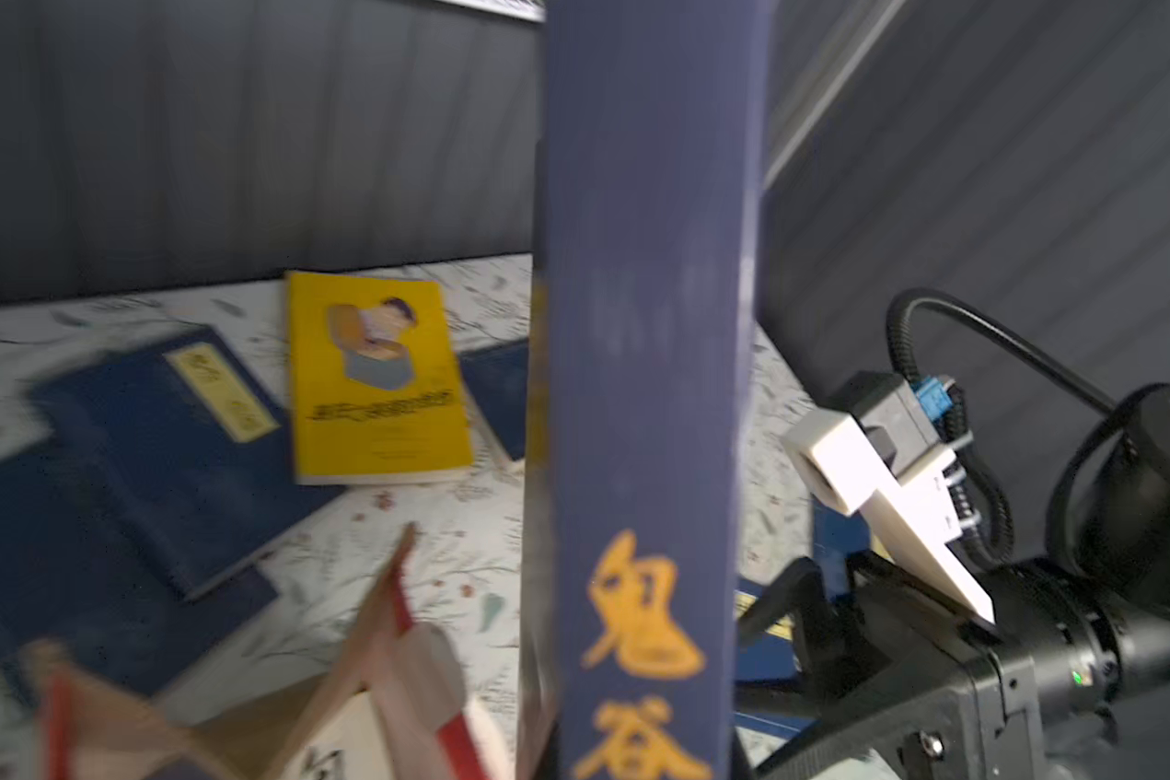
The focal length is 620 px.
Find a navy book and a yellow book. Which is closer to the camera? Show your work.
Navy book: pixel (167, 418), depth ~ 46.6 cm
Yellow book: pixel (382, 425), depth ~ 54.8 cm
Comparison: 46.6 < 54.8
Closer: navy book
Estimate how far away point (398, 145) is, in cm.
57.5
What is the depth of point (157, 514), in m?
0.428
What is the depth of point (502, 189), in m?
0.690
